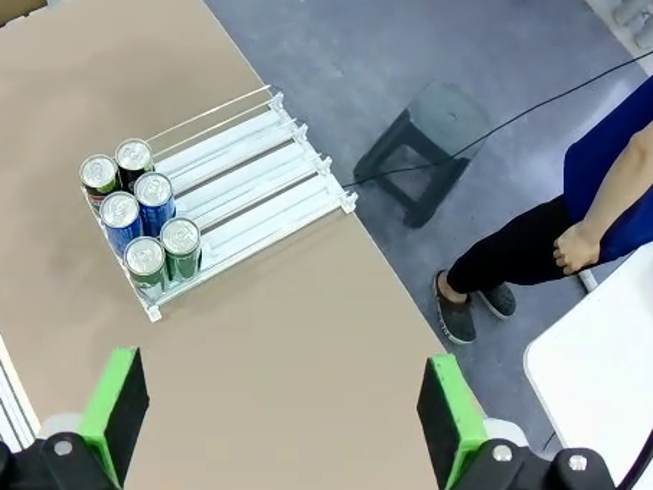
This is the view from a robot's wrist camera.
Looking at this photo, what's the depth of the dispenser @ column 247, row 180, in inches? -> Maybe 33.1 inches.
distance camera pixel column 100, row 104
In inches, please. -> Somewhere near 32.8 inches.
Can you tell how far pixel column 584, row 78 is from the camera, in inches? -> About 98.1 inches from the camera.
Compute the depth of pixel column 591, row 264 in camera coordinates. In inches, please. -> About 44.0 inches from the camera.
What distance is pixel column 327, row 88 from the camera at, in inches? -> I'd estimate 80.9 inches.
